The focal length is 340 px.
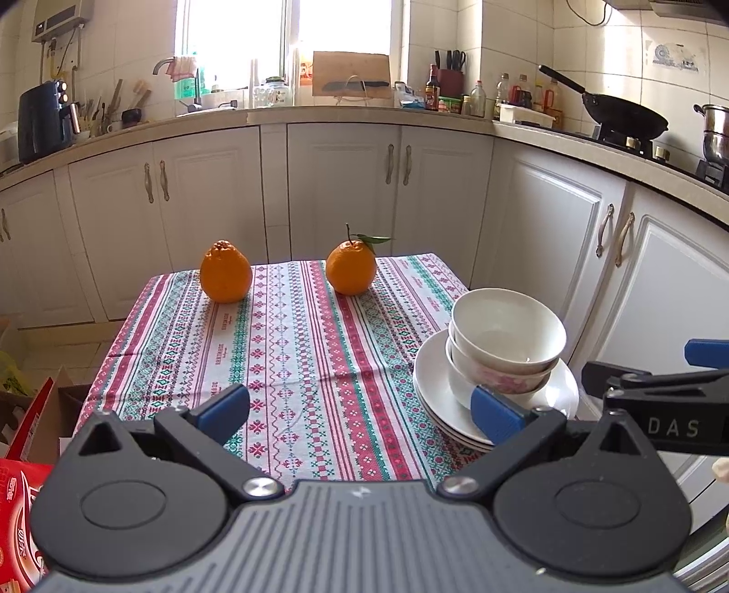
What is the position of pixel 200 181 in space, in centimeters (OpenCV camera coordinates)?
(-53.7, -42.0, 99.1)

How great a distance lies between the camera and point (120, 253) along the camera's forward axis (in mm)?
1036

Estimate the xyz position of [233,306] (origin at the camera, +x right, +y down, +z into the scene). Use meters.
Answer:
(-0.195, -0.001, 0.491)

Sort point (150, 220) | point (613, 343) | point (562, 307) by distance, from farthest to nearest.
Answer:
point (150, 220) > point (562, 307) > point (613, 343)

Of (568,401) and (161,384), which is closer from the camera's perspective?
(568,401)

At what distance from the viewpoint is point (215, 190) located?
1.021 metres

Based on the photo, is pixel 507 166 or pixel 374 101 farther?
pixel 374 101

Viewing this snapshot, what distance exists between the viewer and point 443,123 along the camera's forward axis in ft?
3.341

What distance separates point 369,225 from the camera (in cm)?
121.8

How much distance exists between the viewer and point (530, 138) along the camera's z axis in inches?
33.94

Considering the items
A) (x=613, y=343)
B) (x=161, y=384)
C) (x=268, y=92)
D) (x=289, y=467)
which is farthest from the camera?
(x=268, y=92)

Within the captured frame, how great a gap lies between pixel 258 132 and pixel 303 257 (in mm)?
481

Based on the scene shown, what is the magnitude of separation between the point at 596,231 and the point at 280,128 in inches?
38.60

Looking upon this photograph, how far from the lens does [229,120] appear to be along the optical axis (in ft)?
2.879

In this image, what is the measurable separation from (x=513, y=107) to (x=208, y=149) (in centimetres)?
112.0

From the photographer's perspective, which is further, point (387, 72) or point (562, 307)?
point (387, 72)

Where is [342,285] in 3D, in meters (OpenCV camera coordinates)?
(-0.028, -0.033, 0.513)

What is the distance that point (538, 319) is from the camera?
0.990 ft

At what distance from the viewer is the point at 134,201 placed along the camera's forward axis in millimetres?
955

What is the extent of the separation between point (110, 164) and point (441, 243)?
4.240ft

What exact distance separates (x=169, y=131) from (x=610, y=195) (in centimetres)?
127.1

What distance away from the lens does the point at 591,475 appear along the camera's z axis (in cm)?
5.1

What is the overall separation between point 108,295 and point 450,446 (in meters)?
1.385
